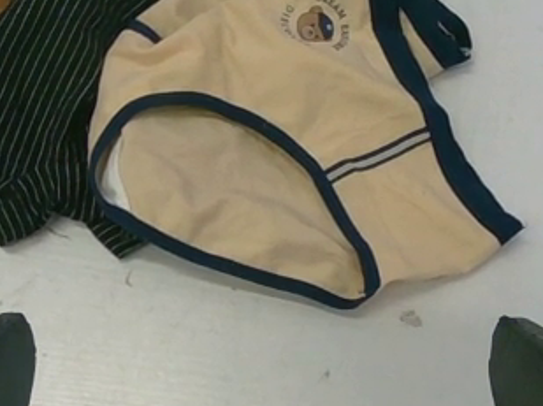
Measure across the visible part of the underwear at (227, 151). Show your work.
Physical span ≈ 18.4 cm
Endpoints: (98, 187), (432, 96)
Span in pixels = √((432 − 98)² + (187 − 96)²) = 346 px
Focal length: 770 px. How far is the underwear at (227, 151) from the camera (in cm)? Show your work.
Distance from the camera = focal length × physical span / span in pixels = 770 × 18.4 / 346 = 40.9 cm
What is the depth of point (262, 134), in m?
0.405
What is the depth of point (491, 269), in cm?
40.5
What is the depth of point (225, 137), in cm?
40.6
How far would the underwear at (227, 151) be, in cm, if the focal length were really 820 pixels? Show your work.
Distance from the camera = focal length × physical span / span in pixels = 820 × 18.4 / 346 = 43.6 cm
